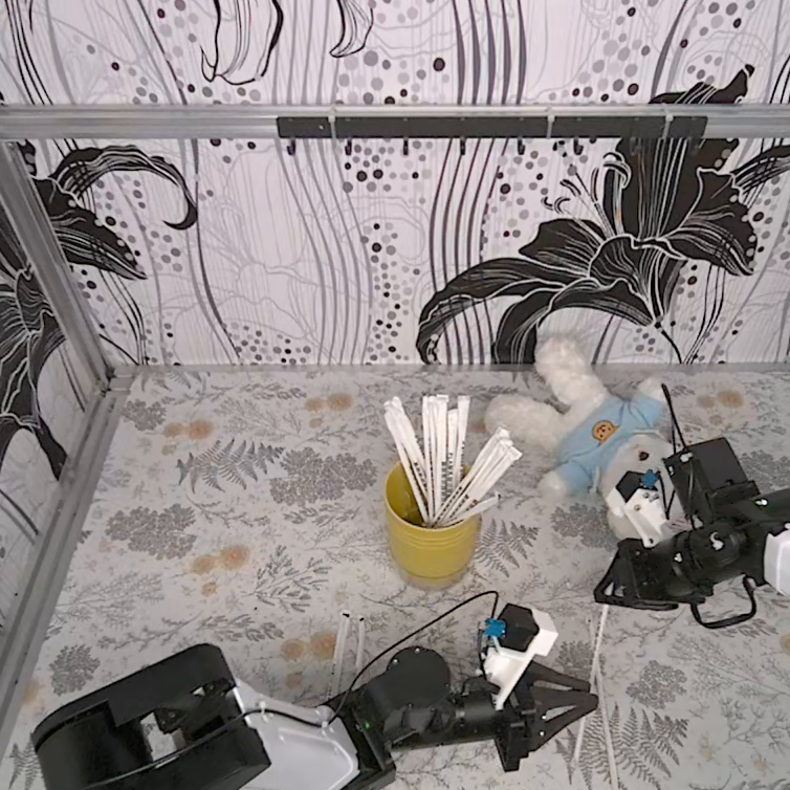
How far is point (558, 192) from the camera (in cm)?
104.4
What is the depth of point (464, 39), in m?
0.887
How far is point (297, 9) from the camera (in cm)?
85.9
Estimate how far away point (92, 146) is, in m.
0.984
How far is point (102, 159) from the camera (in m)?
0.999
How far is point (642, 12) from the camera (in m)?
0.864
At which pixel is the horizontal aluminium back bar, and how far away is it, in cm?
(474, 121), 94.9 cm
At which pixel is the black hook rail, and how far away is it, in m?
(285, 127), 0.920 m
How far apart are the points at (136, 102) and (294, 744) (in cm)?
78.2
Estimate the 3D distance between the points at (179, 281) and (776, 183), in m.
0.860
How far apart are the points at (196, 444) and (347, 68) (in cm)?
57.1
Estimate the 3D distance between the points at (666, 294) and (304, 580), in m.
0.694
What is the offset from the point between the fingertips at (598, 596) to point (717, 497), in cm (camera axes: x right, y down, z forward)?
7.2, -12.4, -16.2
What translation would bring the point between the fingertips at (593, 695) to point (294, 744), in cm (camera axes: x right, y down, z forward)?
-26.0, -3.0, -19.8
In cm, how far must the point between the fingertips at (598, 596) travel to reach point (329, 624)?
33.5
